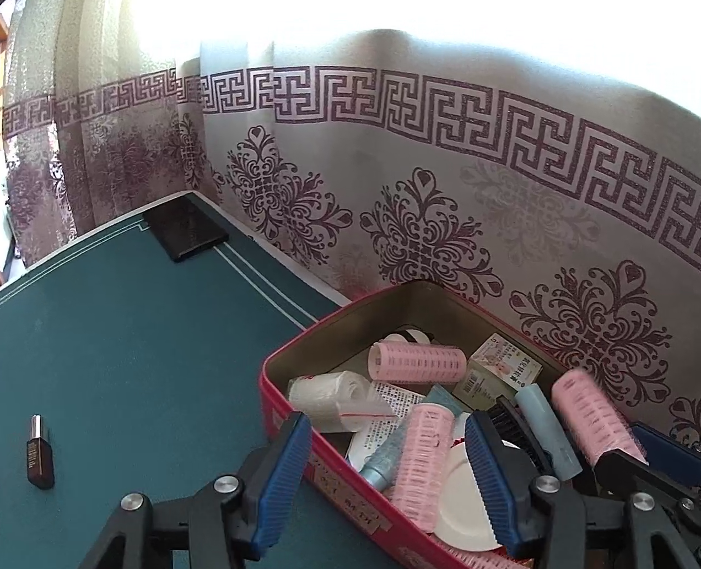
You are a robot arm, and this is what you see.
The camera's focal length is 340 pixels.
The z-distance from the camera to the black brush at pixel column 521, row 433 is 18.3 centimeters.
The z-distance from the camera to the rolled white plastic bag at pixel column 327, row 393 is 19.0 centimeters.
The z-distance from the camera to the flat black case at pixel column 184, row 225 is 43.0 centimeters.
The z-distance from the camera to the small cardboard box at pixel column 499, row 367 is 23.2 centimeters.
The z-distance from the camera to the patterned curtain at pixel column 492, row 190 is 21.2 centimeters.
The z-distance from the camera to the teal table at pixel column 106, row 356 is 26.1 centimeters.
